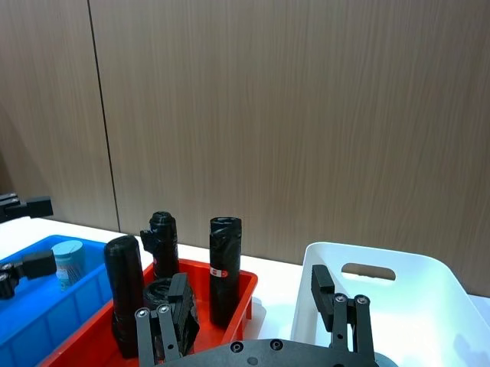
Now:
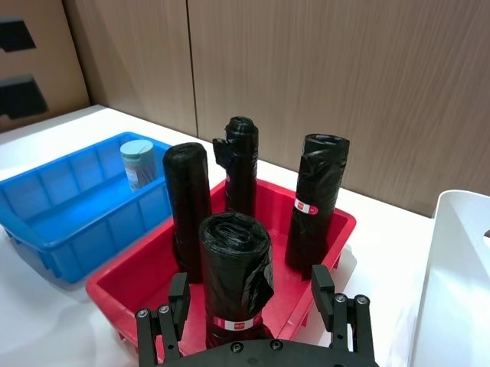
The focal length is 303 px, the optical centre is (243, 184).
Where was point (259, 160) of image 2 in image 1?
[179, 244]
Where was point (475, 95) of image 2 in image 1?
[317, 179]
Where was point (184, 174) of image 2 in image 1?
[123, 260]
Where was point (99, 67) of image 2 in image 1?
[14, 178]
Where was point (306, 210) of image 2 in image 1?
[219, 274]
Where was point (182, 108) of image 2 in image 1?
[103, 208]
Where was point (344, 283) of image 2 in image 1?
[258, 330]
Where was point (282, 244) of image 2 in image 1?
[206, 309]
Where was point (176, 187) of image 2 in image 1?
[116, 272]
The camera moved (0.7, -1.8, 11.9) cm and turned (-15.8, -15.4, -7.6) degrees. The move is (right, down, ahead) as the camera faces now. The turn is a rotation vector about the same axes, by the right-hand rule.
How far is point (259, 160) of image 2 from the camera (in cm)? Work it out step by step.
In image 1: (179, 244)
Lens distortion: small
With the camera's turn undone = (179, 244) rotated by (15.8, 15.4, 7.6) degrees = (260, 156)
Parallax in y = 156 - 160 = -4 px, too small to triangulate
Depth by eye ≈ 60.5 cm
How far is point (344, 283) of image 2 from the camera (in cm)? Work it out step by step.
In image 1: (258, 330)
Lens distortion: small
With the camera's turn undone = (258, 330) rotated by (15.8, 15.4, 7.6) degrees = (324, 247)
Parallax in y = 247 - 283 = -36 px
Pixels from centre = 247 - 184 = 63 px
Depth = (focal length × move down - pixels from centre × move ahead) / parallax = (303 × (-1.8) - 63 × 11.9) / (-36) = (-545.4 - 749.7) / (-36) = -1295.1 / (-36) = 36.0 cm
